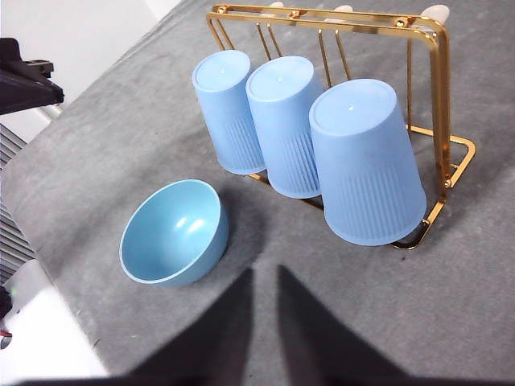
To center on the bowl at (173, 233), the arm must translate left.
The forward offset of the bowl from the gripper's fingertips along the gripper's axis is 27.2 centimeters.
